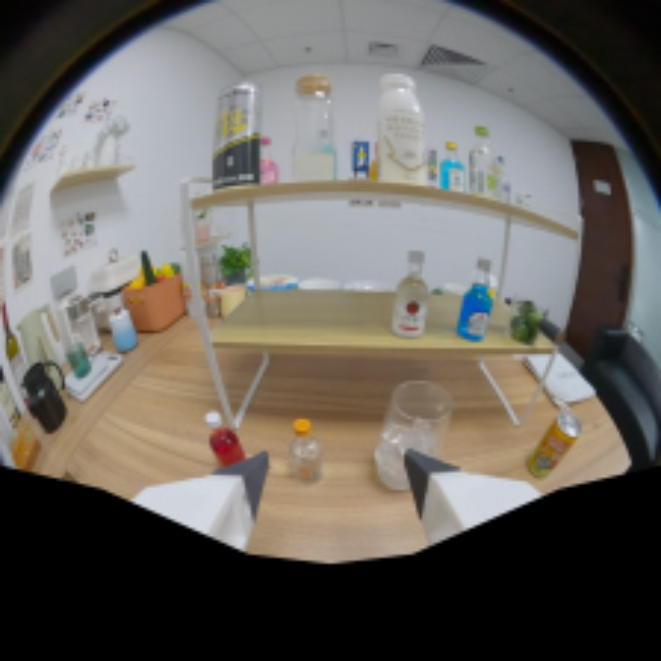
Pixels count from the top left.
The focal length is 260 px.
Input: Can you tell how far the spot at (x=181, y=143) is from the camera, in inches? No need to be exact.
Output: I'd estimate 38in.
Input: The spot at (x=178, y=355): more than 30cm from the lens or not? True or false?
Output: True
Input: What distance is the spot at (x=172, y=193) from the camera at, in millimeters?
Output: Maybe 1045mm.
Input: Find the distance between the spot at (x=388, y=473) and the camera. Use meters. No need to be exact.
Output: That's 0.25m.
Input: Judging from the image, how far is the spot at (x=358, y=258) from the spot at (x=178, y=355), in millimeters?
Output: Around 1715mm, point to point.
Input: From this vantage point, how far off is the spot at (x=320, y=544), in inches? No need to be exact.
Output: Its depth is about 8in.
